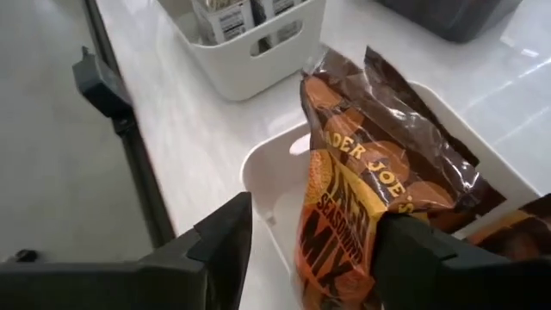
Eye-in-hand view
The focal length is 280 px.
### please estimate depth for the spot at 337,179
Roughly 9.5 centimetres.

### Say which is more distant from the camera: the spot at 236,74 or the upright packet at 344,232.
the spot at 236,74

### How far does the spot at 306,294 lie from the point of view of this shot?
Its depth is about 10.6 centimetres.

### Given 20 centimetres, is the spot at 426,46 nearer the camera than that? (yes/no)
No.

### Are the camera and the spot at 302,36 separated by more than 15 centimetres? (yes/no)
Yes.

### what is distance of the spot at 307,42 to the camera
28.0 centimetres, roughly.

